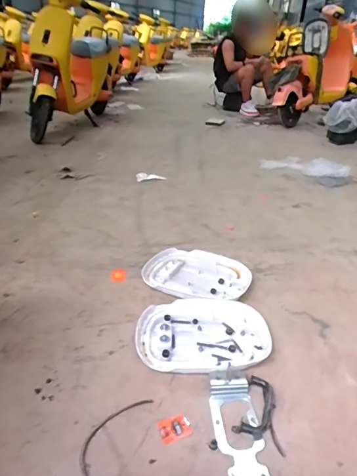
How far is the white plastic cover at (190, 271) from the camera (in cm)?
130.2
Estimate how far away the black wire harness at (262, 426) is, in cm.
84.7
